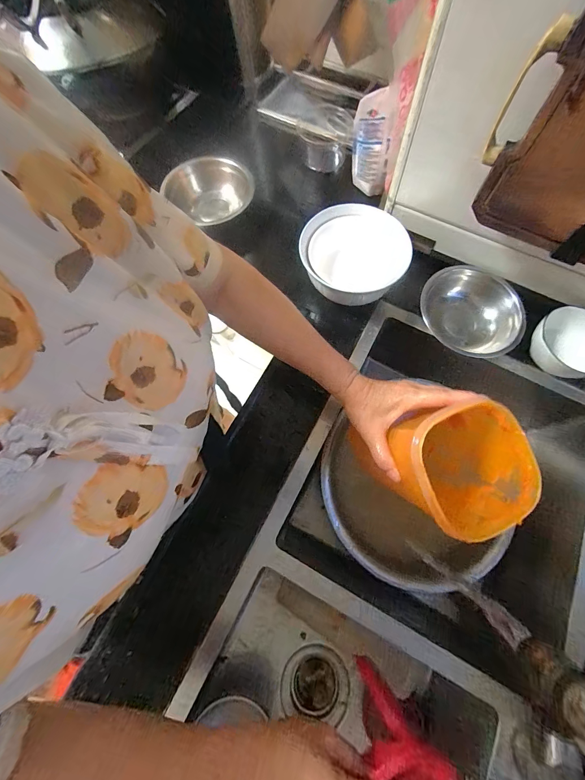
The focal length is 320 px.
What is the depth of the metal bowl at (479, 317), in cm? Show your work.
Endpoints: (420, 312), (525, 312)
True span ≈ 17.5 cm
Apparent span = 525 - 420 = 105 px
Distance = focal length × true span / apparent span = 320 × 17.5 / 105 = 53.3 cm
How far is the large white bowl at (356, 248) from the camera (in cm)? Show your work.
Endpoints: (298, 252), (412, 252)
True span ≈ 19.2 cm
Apparent span = 412 - 298 = 114 px
Distance = focal length × true span / apparent span = 320 × 19.2 / 114 = 53.9 cm
